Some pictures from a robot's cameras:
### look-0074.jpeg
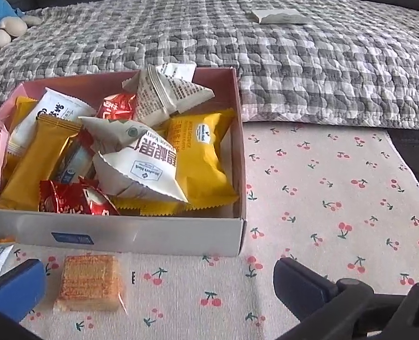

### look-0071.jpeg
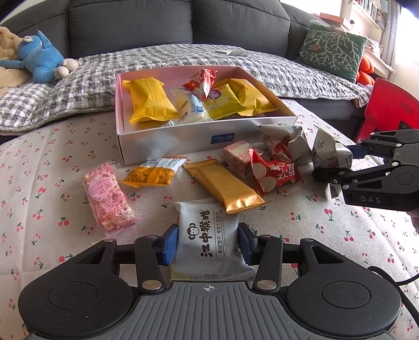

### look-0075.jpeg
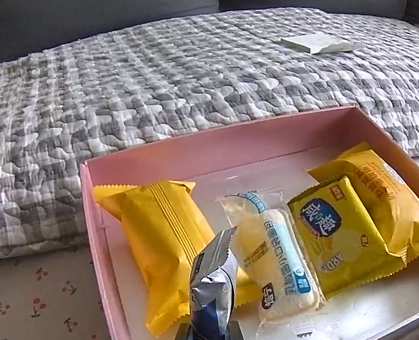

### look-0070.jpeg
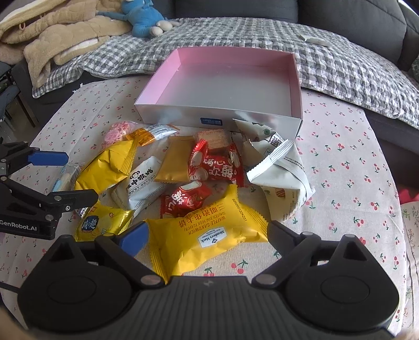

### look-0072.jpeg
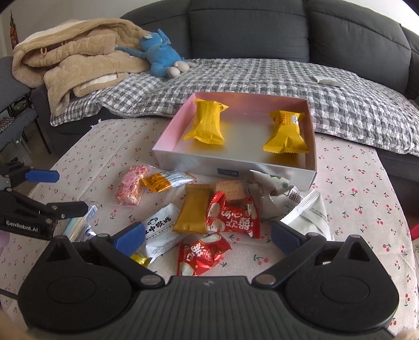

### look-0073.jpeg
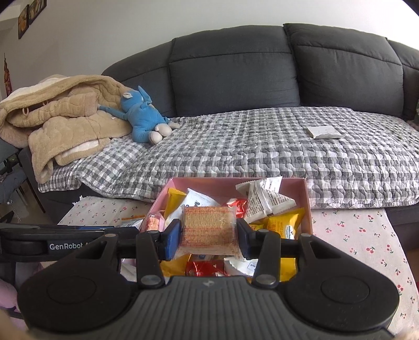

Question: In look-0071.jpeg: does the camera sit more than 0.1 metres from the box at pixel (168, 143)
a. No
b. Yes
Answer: b. Yes

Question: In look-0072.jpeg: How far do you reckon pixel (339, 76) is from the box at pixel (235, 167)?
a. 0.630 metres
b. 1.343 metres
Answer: a. 0.630 metres

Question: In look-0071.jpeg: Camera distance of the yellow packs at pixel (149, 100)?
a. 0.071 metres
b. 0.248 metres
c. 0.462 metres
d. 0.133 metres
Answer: b. 0.248 metres

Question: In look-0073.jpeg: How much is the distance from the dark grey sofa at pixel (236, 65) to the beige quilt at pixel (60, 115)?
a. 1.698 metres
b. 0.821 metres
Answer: b. 0.821 metres

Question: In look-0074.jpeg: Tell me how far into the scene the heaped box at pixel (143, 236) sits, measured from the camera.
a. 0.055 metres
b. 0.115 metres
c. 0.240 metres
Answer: c. 0.240 metres

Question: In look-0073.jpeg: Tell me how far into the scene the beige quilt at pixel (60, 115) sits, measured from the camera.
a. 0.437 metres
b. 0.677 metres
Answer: b. 0.677 metres

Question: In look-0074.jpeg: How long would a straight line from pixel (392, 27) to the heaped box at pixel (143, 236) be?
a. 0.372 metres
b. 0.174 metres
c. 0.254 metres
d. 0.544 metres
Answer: d. 0.544 metres

